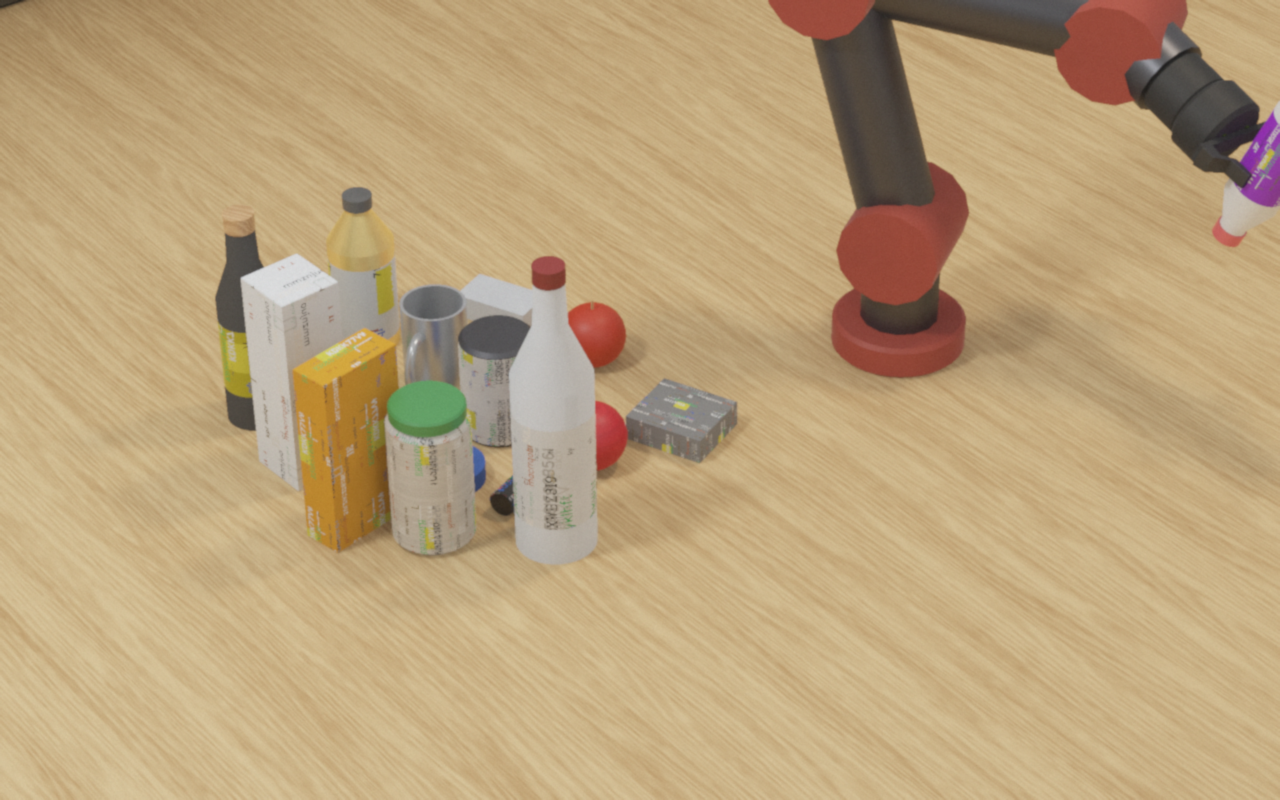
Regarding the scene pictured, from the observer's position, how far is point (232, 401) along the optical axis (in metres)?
2.865

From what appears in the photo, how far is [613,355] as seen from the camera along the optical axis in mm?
2938

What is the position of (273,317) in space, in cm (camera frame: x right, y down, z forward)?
(-33.5, -7.5, 269.3)

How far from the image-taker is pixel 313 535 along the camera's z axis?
2731mm

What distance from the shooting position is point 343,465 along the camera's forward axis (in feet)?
8.766

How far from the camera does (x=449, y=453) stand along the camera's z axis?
264.6cm

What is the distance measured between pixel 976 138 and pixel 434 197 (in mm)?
617

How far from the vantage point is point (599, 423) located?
278.0 centimetres

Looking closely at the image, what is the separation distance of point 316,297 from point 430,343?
0.196 metres

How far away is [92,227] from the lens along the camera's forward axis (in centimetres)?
318.6

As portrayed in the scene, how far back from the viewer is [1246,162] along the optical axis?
271.7 cm

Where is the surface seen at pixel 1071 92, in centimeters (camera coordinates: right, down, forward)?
(50.0, -35.6, 341.2)

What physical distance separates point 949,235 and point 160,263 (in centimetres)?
84.6

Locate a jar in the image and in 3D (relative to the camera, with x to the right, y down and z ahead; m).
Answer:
(430, 468), at (-0.188, 0.062, 2.648)

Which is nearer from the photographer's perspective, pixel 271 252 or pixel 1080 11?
pixel 1080 11

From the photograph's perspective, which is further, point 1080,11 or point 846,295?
point 846,295

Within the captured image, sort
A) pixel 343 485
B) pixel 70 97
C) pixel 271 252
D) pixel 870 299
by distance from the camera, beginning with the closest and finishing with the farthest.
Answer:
pixel 343 485 < pixel 870 299 < pixel 271 252 < pixel 70 97

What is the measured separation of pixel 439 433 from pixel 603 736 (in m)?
0.321
